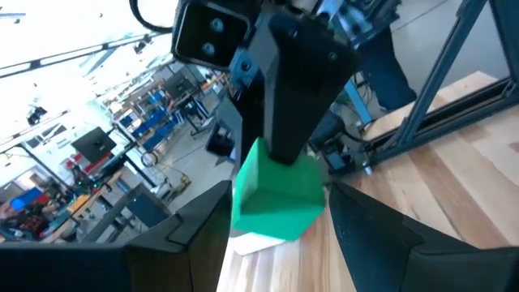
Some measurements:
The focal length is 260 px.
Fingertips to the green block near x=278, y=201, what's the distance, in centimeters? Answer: That's about 1.2 cm.
